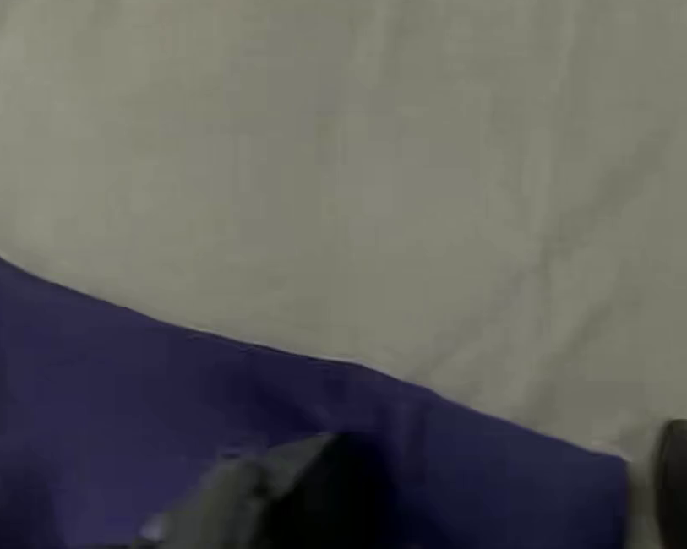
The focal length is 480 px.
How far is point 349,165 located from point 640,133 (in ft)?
0.284

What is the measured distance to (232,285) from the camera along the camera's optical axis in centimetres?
13.2

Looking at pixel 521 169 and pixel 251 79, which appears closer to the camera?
pixel 521 169

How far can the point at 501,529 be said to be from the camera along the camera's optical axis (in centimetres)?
9.4

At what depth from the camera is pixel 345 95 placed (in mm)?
145

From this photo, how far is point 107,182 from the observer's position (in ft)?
0.517

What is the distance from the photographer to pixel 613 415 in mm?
95

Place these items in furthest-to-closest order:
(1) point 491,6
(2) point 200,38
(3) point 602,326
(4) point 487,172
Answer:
(2) point 200,38 → (1) point 491,6 → (4) point 487,172 → (3) point 602,326

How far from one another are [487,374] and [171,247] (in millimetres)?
96

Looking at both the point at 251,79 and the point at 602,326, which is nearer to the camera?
the point at 602,326

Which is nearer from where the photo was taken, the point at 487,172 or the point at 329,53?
the point at 487,172

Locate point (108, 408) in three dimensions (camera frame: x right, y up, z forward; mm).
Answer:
(-70, -38, 130)

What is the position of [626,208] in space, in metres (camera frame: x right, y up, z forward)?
(0.074, 0.017, 0.110)

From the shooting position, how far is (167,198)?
148mm

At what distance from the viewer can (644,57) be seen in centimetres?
12.4

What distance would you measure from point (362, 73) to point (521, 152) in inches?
2.30

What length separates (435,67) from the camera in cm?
14.1

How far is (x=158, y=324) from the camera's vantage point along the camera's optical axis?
0.438 feet

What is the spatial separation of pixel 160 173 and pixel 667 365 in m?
0.158

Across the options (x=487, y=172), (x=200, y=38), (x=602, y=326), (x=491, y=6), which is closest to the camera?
(x=602, y=326)

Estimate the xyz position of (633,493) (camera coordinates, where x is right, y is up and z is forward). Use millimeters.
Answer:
(61, -53, 88)

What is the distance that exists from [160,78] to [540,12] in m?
0.143

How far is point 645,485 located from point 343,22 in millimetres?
170
